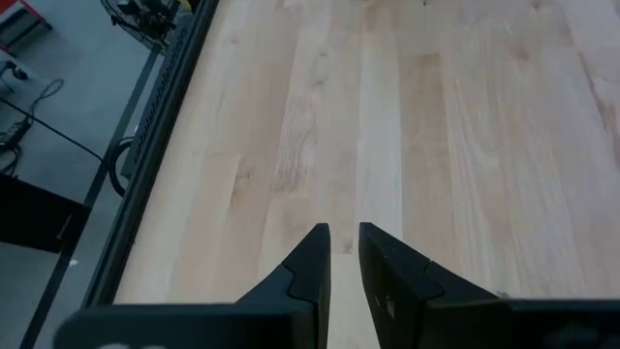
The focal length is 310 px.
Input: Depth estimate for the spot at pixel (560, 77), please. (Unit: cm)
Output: Close to 33.4 cm.
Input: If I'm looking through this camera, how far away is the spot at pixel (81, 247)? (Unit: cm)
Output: Estimated at 153.6 cm.
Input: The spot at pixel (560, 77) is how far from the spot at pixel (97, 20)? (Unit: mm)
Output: I'd say 3150 mm.
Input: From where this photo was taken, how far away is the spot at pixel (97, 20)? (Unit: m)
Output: Its depth is about 2.484 m.
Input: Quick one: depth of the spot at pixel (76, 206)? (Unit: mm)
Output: I'd say 1637 mm.
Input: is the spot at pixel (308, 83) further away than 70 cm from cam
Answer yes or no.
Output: No
